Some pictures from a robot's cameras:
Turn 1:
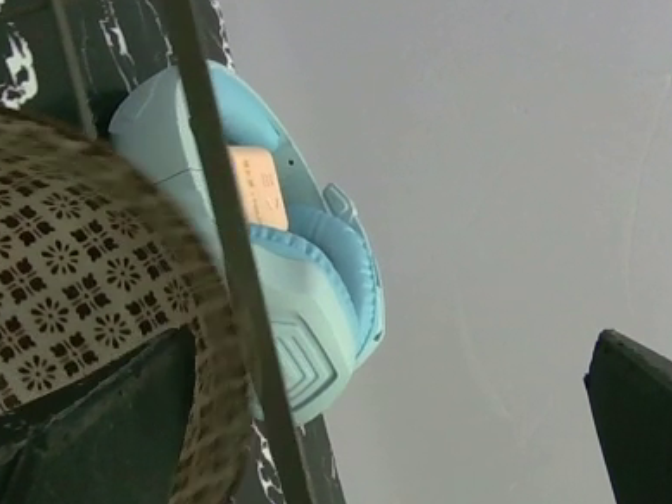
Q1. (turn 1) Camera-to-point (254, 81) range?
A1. The depth of point (254, 81) is 58.8 cm.

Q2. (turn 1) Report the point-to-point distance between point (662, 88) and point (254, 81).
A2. Between point (662, 88) and point (254, 81), the distance is 33.7 cm.

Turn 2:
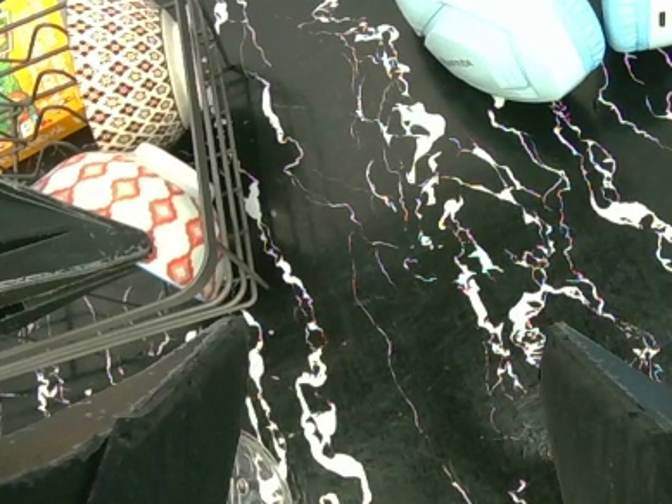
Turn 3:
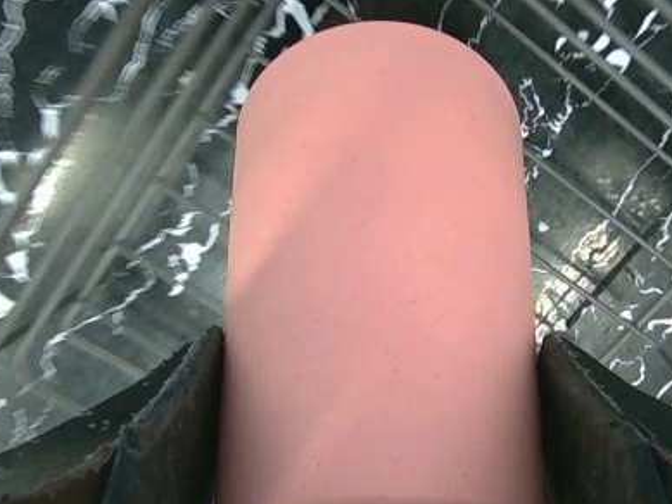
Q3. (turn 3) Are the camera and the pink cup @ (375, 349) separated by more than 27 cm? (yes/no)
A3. No

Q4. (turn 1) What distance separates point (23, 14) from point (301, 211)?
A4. Between point (23, 14) and point (301, 211), the distance is 19.5 cm.

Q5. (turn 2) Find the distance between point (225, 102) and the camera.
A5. The camera depth at point (225, 102) is 49.4 cm.

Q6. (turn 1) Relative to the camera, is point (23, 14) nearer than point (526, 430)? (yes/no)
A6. Yes

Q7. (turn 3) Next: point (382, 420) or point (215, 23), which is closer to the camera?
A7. Comparing how far point (382, 420) and point (215, 23) are from the camera, the nearer is point (382, 420).

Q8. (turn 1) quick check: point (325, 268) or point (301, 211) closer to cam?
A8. Of the two, point (325, 268) and point (301, 211), the one nearest the camera is point (325, 268).

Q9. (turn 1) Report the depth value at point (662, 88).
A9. Point (662, 88) appears at a camera distance of 51.6 cm.

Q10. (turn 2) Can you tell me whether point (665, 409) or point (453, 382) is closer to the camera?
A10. Comparing point (665, 409) with point (453, 382), the nearer to the camera is point (665, 409).

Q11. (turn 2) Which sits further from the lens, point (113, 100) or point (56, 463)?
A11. Checking point (56, 463) against point (113, 100), the farther from the camera turns out to be point (113, 100).

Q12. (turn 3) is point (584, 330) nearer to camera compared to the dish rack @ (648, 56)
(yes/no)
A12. No

